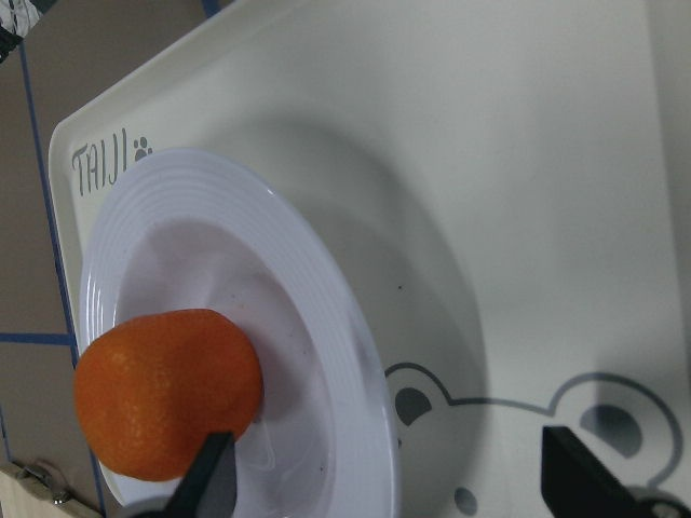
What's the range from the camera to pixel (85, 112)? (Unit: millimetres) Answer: 307 mm.
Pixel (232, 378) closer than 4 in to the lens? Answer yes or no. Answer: No.
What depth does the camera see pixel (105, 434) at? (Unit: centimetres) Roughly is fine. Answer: 19 cm.
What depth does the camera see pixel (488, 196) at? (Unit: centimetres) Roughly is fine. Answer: 16 cm.
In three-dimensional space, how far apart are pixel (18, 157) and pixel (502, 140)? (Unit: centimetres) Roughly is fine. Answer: 41 cm.
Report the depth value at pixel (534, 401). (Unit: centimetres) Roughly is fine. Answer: 16 cm.
